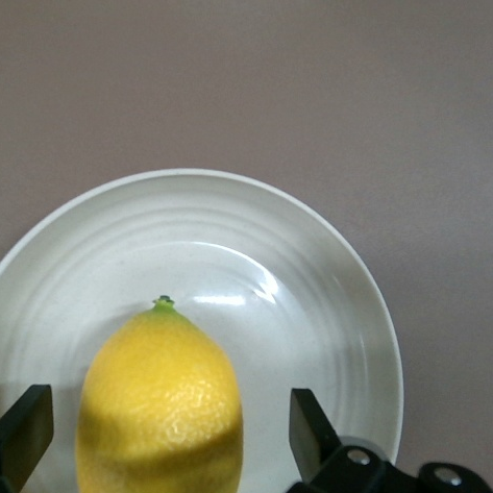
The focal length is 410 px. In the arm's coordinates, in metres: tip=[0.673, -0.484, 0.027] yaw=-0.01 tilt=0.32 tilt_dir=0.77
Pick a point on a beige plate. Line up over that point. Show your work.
Beige plate: at (340, 314)
Spot straight below the gripper: (171, 407)
Error right in the picture ≈ 0.086 m
Error up in the picture ≈ 0.036 m
Picture right, in the arm's axes = (cos(yaw), sin(yaw)) = (cos(-0.01), sin(-0.01)) = (1.000, -0.010)
Picture up, in the arm's axes = (-sin(yaw), cos(yaw)) = (0.010, 1.000)
Move = error right × picture right + error up × picture up = 0.086 × (1.000, -0.010) + 0.036 × (0.010, 1.000) = (0.086, 0.035) m
Target = tip + move = (0.673, -0.484) + (0.086, 0.035) = (0.759, -0.449) m
Distance to move = √(0.086² + 0.035²) = 0.093 m
Lined up to begin with (within 0.02 m)? 0.093 ≥ 0.02, so no
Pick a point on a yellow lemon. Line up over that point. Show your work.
Yellow lemon: at (161, 413)
Spot straight below the gripper: (171, 407)
Error right in the picture ≈ -0.009 m
Error up in the picture ≈ 0.007 m
Picture right, in the arm's axes = (cos(yaw), sin(yaw)) = (cos(-0.01), sin(-0.01)) = (1.000, -0.010)
Picture up, in the arm's axes = (-sin(yaw), cos(yaw)) = (0.010, 1.000)
Move = error right × picture right + error up × picture up = -0.009 × (1.000, -0.010) + 0.007 × (0.010, 1.000) = (-0.009, 0.007) m
Target = tip + move = (0.673, -0.484) + (-0.009, 0.007) = (0.664, -0.477) m
Distance to move = √((-0.009)² + 0.007²) = 0.011 m
Lined up to begin with (within 0.02 m)? 0.011 < 0.02, so yes
